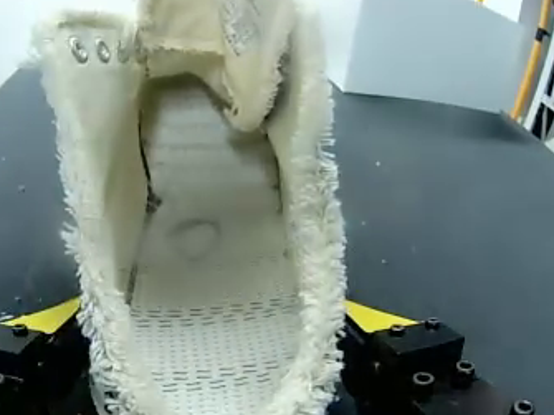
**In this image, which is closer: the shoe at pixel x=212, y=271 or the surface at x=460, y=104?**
The shoe at pixel x=212, y=271 is nearer the lens.

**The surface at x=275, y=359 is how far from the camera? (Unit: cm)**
I'd say 9.6 cm.

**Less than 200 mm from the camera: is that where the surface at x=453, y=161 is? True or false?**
False.

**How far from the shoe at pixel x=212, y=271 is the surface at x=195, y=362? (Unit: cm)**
Around 3.7 cm, point to point.

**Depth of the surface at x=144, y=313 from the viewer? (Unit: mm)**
102 mm from the camera.

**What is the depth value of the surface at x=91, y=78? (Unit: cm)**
The depth is 10.5 cm.

